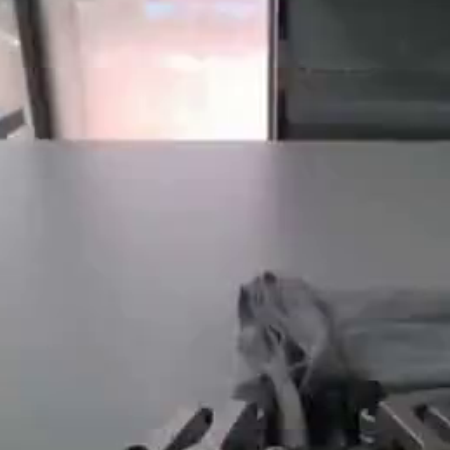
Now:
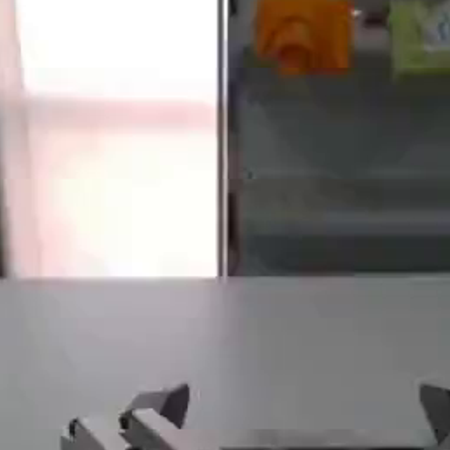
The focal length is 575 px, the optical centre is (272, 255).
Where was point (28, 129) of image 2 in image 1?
[77, 21]
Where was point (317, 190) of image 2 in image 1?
[372, 82]
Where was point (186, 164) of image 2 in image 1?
[237, 58]
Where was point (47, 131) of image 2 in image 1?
[96, 23]
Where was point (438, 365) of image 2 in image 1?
out of view
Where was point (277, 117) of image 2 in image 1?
[332, 4]
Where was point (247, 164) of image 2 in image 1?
[300, 56]
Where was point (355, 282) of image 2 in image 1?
[410, 148]
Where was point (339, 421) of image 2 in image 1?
[390, 255]
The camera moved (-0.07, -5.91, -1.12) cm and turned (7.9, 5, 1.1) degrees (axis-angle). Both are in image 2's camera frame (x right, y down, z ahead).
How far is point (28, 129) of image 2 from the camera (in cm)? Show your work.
Same point in image 1: (77, 21)
Lens distortion: small
Corrected for the turn = (77, 21) rotated by (-7.9, -5, -1.1) degrees = (26, 107)
Shift in y = 107 - 129 = -22 px
Pixels from centre = 107 - 255 = -148 px
Depth = (focal length · move down - pixels from centre · move ahead) / shift = (575 · (-5.91) - (-148) · (-1.12)) / (-22) = (-3398.25 - 165.76) / (-22) = -3564.01 / (-22) = 162.0 cm
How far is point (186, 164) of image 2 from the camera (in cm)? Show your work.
Same point in image 1: (237, 58)
Lens distortion: small
Corrected for the turn = (237, 58) rotated by (-7.9, -5, -1.1) degrees = (185, 143)
Shift in y = 143 - 164 = -21 px
Pixels from centre = 143 - 255 = -112 px
Depth = (focal length · move down - pixels from centre · move ahead) / shift = (575 · (-5.91) - (-112) · (-1.12)) / (-21) = (-3398.25 - 125.44) / (-21) = -3523.69 / (-21) = 167.8 cm
